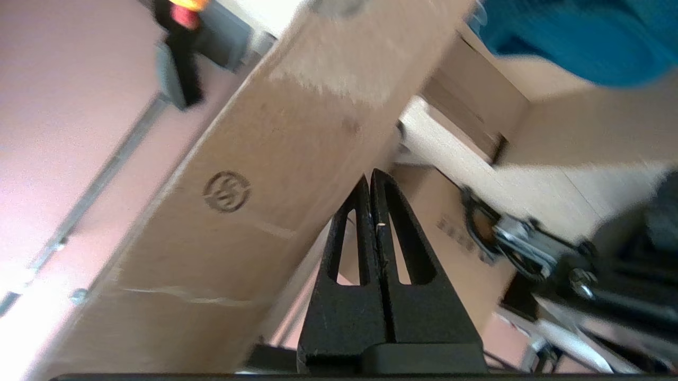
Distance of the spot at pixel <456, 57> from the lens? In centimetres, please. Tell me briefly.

Seen from the camera, the spot at pixel <456, 57> lies at a depth of 47.2 centimetres.

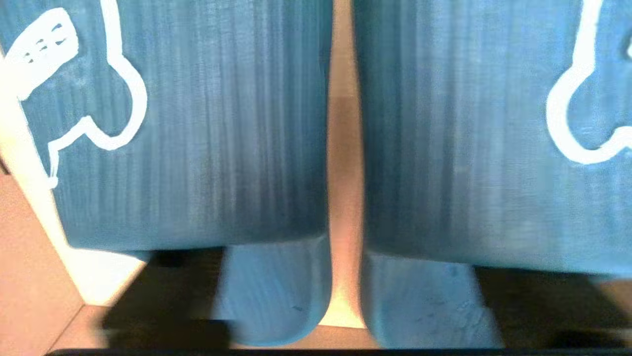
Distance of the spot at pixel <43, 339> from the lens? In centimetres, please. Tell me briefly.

Seen from the camera, the spot at pixel <43, 339> lies at a depth of 20.7 centimetres.

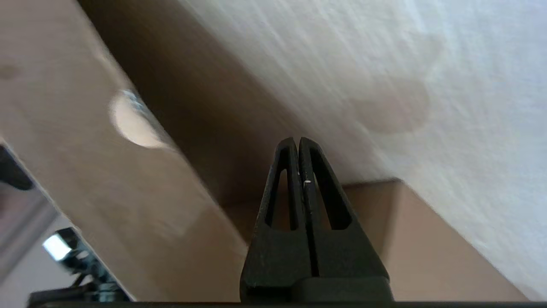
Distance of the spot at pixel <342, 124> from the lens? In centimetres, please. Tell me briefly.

Seen from the camera, the spot at pixel <342, 124> lies at a depth of 18.5 centimetres.

